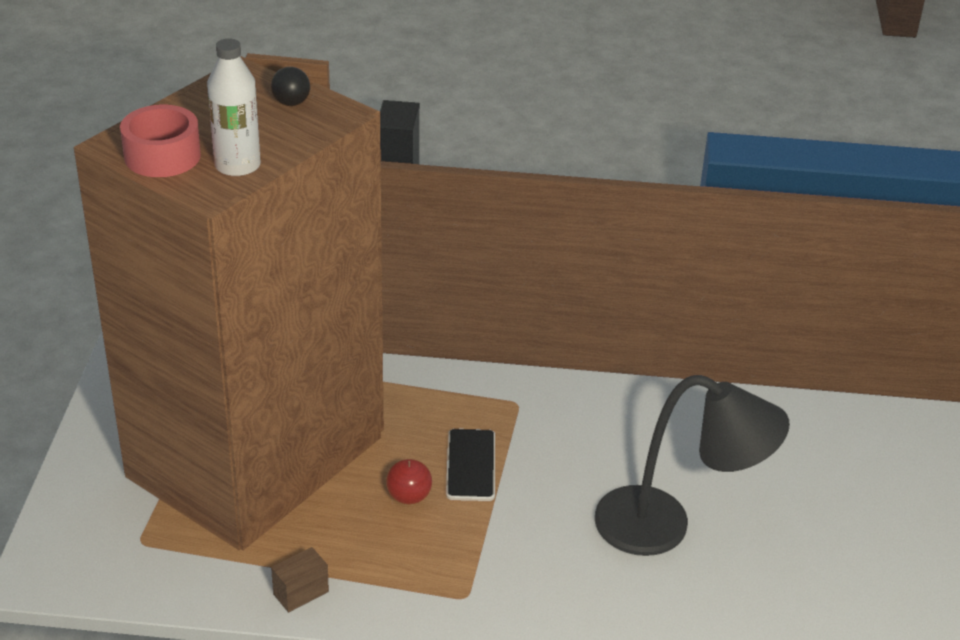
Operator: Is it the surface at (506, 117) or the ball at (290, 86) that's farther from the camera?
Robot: The surface at (506, 117).
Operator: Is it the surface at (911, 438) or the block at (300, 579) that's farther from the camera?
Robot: The surface at (911, 438).
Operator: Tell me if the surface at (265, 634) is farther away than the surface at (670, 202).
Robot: No.
